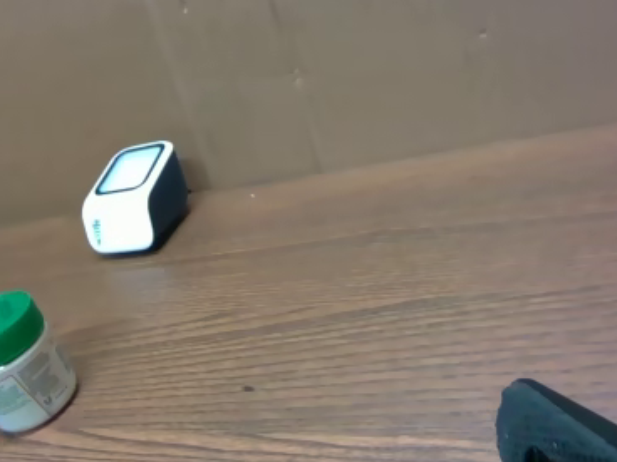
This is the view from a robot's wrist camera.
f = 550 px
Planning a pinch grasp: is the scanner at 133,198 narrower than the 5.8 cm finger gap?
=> no
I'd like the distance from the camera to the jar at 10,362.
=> 37.1 cm
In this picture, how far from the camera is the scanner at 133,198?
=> 58.1 cm
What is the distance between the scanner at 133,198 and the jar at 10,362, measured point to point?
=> 24.4 cm
